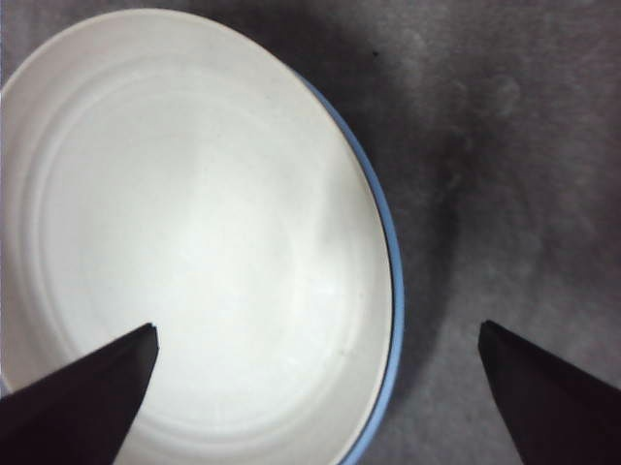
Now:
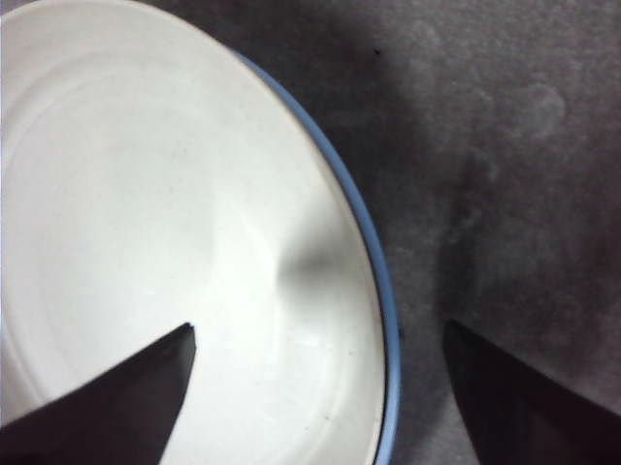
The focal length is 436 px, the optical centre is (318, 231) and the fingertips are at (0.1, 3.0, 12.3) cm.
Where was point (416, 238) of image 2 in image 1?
[411, 200]
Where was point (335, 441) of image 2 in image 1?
[349, 371]
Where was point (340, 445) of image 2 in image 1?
[354, 374]
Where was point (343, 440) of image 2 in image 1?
[356, 369]
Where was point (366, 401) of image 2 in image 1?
[375, 333]
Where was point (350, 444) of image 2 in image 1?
[363, 372]
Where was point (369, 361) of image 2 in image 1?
[378, 299]
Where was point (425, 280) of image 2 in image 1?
[419, 234]
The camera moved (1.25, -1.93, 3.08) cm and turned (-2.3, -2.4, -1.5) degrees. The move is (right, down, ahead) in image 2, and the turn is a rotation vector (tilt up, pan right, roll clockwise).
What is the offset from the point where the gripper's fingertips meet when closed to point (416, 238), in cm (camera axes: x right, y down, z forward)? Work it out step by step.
Match in image 1: (411, 200)
Lens distortion: small
Without the rotation = (411, 200) rotated by (2.3, 2.4, 1.5) degrees = (432, 185)
Parallax in y = 185 − 238 = -53 px
Pixels from centre = 185 − 231 = -46 px
Depth = (focal length × move down − pixels from centre × move ahead) / parallax = (436 × (-1.93) − (-46) × 3.08) / (-53) = (-841.48 − (-141.68)) / (-53) = -699.8 / (-53) = 13.2 cm
Right of the camera = (x − centre x) × depth / focal length = (416 − 318) × 13.2 / 436 = 3.0 cm
Down from the camera = (y − centre y) × depth / focal length = (238 − 231) × 13.2 / 436 = 0.2 cm
Offset = (right, down, depth) − fingertips = (3.0, 0.2, 13.2) − (0.1, 3.0, 12.3) = (2.9, -2.8, 0.9) cm
Between the fingers? no
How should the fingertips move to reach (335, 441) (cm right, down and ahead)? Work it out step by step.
Match in image 1: (349, 371)
Lens distortion: small
Without the rotation = (349, 371) rotated by (2.3, 2.4, 1.5) degrees = (364, 353)
Parallax in y = 353 − 441 = -88 px
Pixels from centre = 353 − 231 = 122 px
Depth = (focal length × move down − pixels from centre × move ahead) / parallax = (436 × (-1.93) − 122 × 3.08) / (-88) = (-841.48 − 375.76) / (-88) = -1217.24 / (-88) = 13.8 cm
Right of the camera = (x − centre x) × depth / focal length = (335 − 318) × 13.8 / 436 = 0.5 cm
Down from the camera = (y − centre y) × depth / focal length = (441 − 231) × 13.8 / 436 = 6.6 cm
Offset = (right, down, depth) − fingertips = (0.5, 6.6, 13.8) − (0.1, 3.0, 12.3) = (0.4, 3.6, 1.5) cm
Between the fingers? no
